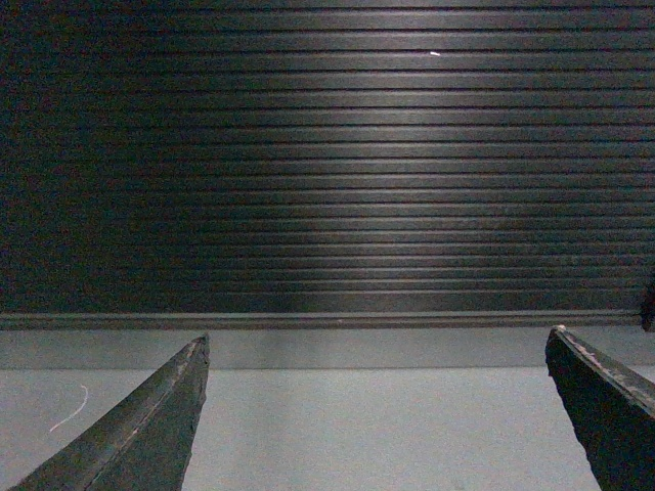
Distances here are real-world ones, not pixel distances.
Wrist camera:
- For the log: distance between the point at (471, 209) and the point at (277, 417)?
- Approx. 457 millimeters
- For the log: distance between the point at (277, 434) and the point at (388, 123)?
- Approx. 511 millimeters
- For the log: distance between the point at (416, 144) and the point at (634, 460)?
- Approx. 539 millimeters
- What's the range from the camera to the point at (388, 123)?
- Approx. 559 millimeters
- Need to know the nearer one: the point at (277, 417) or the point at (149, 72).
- The point at (149, 72)
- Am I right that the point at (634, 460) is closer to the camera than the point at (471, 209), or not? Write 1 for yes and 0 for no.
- 1
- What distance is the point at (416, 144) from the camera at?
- Approx. 573 millimeters
